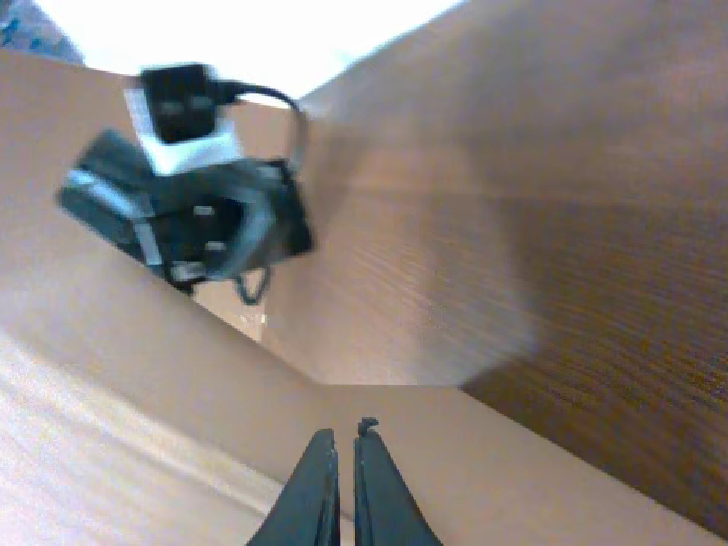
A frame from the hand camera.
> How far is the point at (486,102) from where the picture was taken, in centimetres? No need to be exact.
31 centimetres from the camera.
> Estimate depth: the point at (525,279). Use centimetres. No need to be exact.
27 centimetres from the camera.
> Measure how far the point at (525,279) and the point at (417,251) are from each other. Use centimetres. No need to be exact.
roughly 12 centimetres
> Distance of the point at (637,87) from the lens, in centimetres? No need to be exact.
Somewhere near 21 centimetres.
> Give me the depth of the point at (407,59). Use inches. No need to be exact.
Around 17 inches.
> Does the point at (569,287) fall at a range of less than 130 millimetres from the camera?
No.
